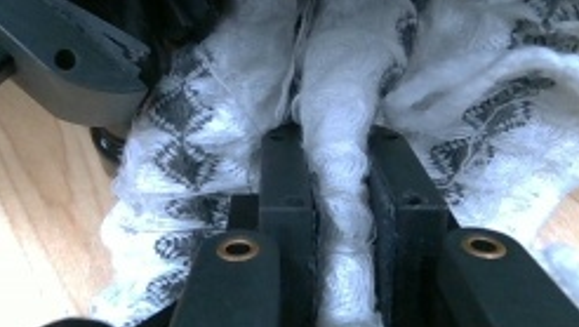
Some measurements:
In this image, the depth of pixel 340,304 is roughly 7.7 centimetres.
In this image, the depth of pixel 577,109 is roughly 8.9 centimetres.
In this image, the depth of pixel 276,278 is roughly 6.4 centimetres.
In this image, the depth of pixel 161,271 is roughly 8.6 centimetres.
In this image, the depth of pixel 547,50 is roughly 8.6 centimetres.
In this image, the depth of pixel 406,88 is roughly 9.3 centimetres.
